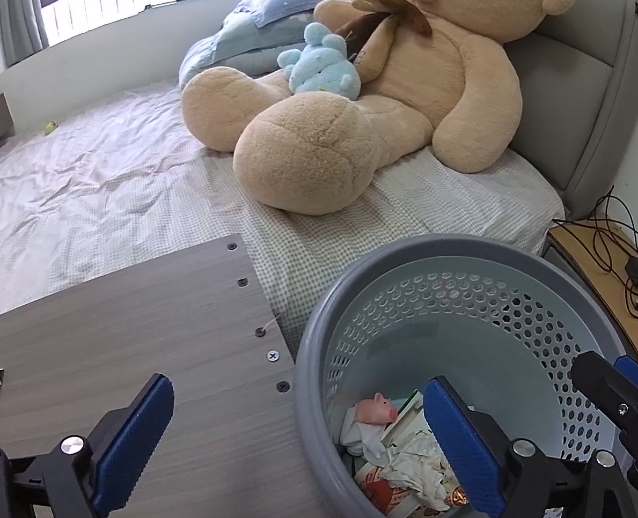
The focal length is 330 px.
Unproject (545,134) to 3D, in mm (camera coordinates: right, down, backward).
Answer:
(565, -321, -635)

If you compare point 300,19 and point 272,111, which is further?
point 300,19

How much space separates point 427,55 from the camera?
0.622 m

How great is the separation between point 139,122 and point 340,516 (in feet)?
3.574

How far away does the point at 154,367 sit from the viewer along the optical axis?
20.3cm

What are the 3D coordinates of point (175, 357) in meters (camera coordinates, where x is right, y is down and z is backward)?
(-0.102, 0.069, -0.210)

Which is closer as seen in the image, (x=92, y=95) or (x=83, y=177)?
(x=83, y=177)

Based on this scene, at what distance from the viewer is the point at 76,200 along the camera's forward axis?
1.789 ft

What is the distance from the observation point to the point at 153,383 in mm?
94

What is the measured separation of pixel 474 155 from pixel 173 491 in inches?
28.06

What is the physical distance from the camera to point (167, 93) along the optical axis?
1094 mm

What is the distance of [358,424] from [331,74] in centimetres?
62.4

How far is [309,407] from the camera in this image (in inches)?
6.44

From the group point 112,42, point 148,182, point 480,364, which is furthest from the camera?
point 112,42

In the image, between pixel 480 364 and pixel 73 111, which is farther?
pixel 73 111

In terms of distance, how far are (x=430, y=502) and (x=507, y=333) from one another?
189 millimetres

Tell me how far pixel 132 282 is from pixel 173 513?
19.8 centimetres

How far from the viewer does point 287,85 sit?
0.702 meters

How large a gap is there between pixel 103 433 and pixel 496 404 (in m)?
0.389

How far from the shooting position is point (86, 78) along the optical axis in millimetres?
1124

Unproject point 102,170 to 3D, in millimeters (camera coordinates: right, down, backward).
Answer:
(-504, -221, -635)

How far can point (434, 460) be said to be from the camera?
28.3 cm

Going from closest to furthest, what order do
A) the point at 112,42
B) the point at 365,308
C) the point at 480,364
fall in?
the point at 365,308 → the point at 480,364 → the point at 112,42
